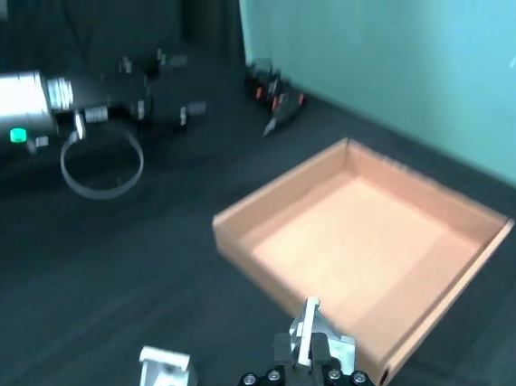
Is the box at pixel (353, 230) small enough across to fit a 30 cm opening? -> Yes.
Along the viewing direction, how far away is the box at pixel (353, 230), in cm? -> Around 38.3 cm.
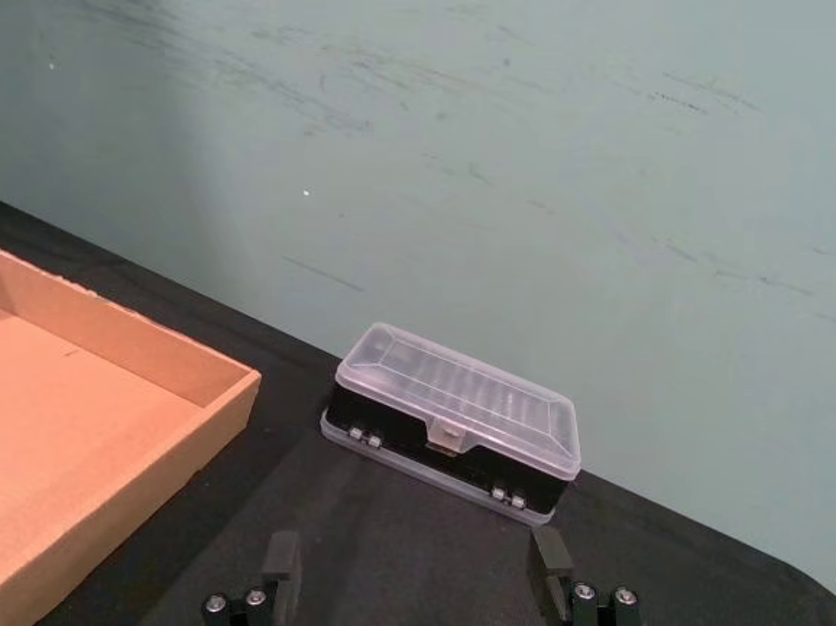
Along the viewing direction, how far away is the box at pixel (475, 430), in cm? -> Around 33.1 cm.
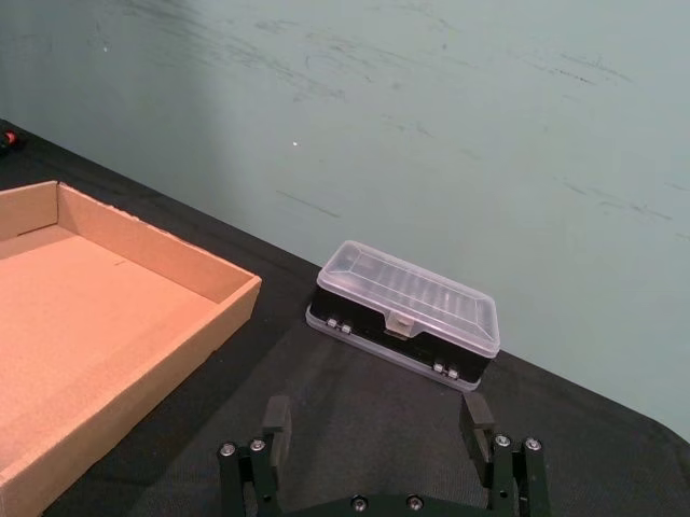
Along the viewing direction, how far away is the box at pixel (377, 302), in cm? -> Around 33.4 cm.
